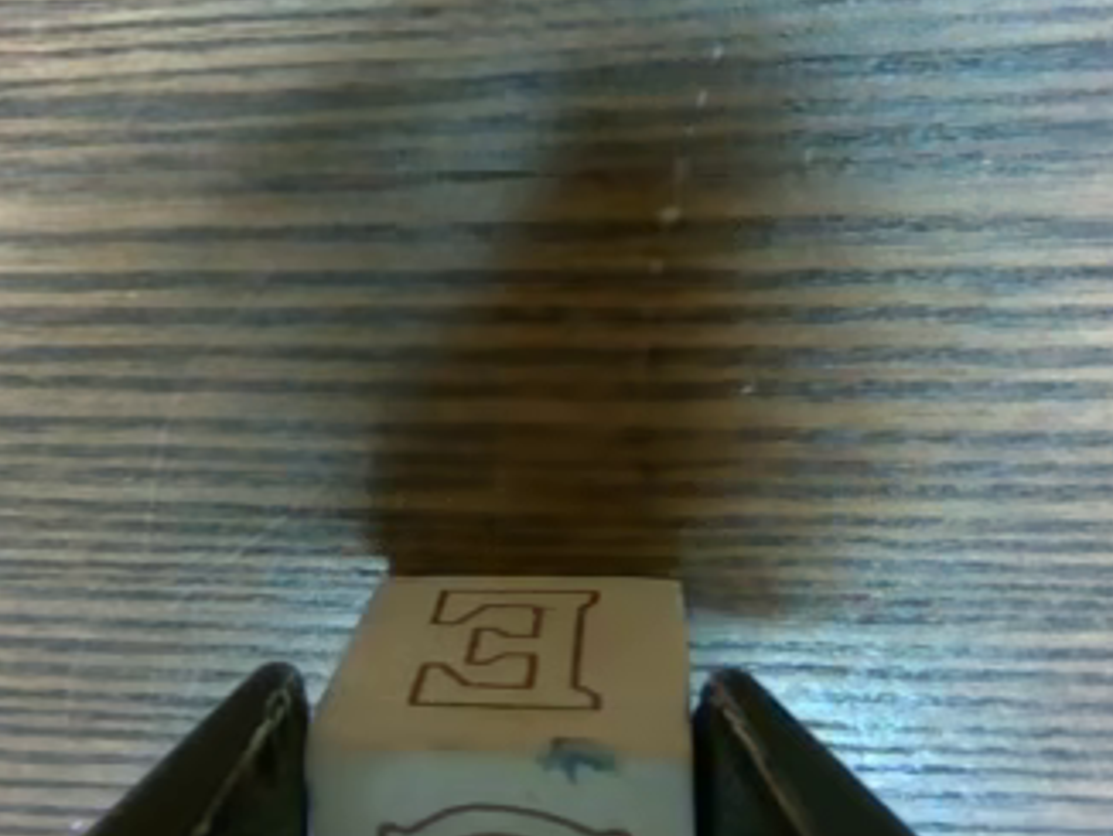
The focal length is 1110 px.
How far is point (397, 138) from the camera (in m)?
0.10
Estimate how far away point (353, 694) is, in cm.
9.1
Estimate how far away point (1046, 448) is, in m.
0.10
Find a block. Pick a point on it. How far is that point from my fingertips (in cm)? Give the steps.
Where the fingertips would meet: pixel (493, 729), depth ≈ 9.5 cm
Block: pixel (500, 769), depth ≈ 8.3 cm
Ahead = object depth - fingertip depth = 8.3 - 9.5 = -1.2 cm
Right of the fingertips ≈ 0.1 cm
Down from the fingertips ≈ -0.1 cm
Total distance = √(ahead² + right² + down²) = √((-1.2)² + 0.1² + (-0.1)²) = 1.2 cm
